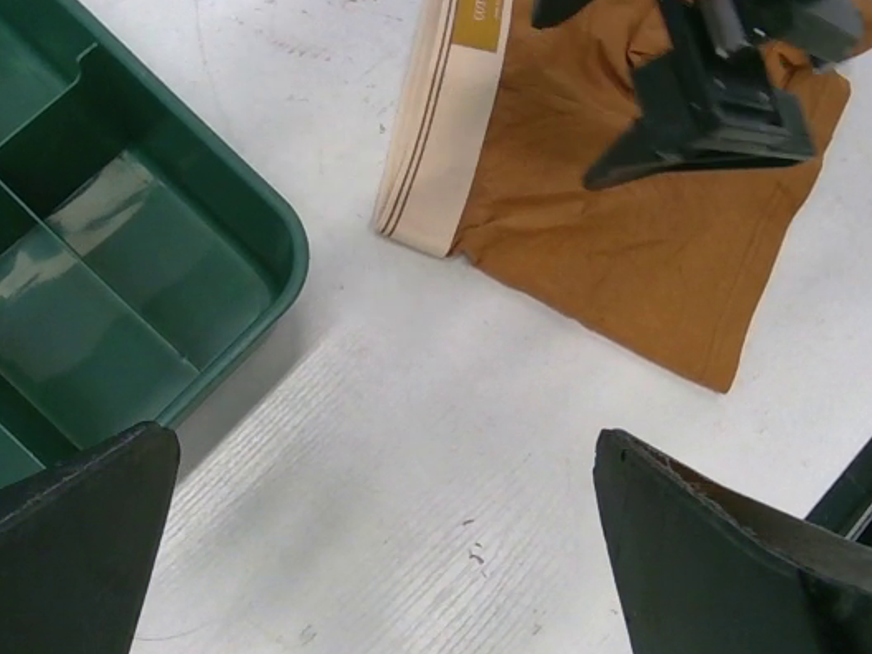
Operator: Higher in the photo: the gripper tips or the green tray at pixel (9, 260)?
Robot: the green tray at pixel (9, 260)
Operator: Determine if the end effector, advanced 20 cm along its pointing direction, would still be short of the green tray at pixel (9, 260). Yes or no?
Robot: no
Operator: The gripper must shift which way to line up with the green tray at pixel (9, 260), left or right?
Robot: left
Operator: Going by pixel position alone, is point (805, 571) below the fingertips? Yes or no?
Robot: yes
